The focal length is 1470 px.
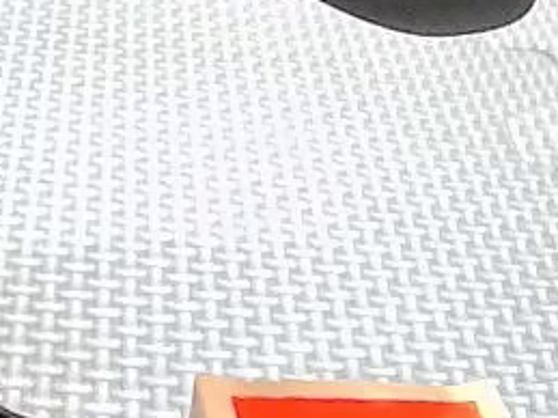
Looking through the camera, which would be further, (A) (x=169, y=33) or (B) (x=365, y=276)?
(A) (x=169, y=33)

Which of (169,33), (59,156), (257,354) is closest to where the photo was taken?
(257,354)

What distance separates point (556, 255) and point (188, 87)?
8.0 centimetres

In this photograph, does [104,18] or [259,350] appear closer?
[259,350]

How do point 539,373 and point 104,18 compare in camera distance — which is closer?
point 539,373

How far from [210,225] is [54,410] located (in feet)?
0.18

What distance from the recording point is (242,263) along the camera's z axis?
0.23 m

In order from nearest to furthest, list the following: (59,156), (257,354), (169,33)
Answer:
1. (257,354)
2. (59,156)
3. (169,33)

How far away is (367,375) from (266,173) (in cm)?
5.9

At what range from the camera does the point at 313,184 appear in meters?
0.26

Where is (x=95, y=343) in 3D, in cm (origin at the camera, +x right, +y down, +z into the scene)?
(-2.6, 1.9, 20.8)

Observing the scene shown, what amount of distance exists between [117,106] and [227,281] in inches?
2.32

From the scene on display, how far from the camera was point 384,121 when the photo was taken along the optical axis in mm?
287

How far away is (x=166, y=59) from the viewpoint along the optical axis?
296mm

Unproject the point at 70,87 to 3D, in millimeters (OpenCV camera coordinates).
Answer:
(-40, -23, 277)

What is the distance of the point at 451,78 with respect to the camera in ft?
1.03

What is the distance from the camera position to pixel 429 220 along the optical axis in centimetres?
25.6

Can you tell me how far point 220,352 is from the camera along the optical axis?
212mm

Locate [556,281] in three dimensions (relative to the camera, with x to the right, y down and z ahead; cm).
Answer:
(4.7, 1.2, 24.6)

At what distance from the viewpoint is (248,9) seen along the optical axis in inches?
12.81

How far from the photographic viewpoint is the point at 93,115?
0.883 feet

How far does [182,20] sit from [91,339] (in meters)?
0.12
